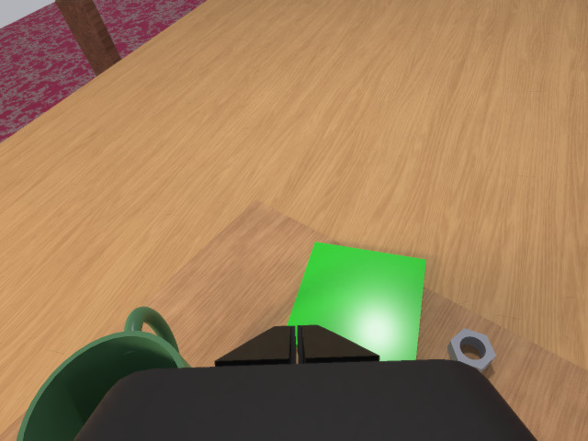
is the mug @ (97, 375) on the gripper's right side No
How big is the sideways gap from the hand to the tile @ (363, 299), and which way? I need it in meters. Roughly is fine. 0.06 to the right
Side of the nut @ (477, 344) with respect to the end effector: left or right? right
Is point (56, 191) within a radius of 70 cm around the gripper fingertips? Yes
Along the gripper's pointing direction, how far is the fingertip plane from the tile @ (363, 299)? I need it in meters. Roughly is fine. 0.15
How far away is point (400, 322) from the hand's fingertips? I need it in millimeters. 161
